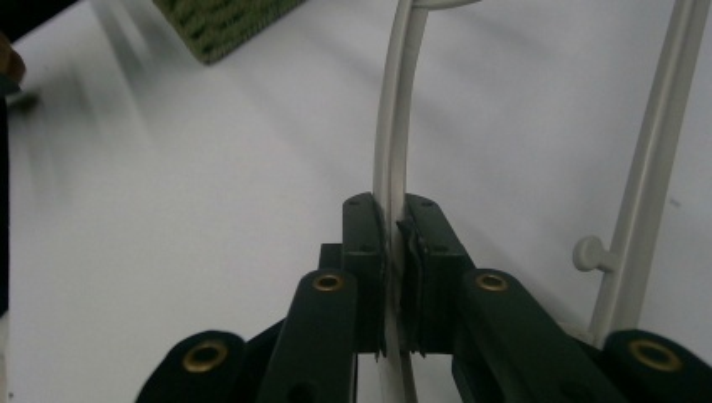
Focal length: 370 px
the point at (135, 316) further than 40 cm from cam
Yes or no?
no
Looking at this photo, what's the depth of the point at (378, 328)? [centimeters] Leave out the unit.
7.6
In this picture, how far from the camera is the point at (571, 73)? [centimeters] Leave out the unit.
17.0
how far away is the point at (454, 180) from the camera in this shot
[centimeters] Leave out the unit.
15.9
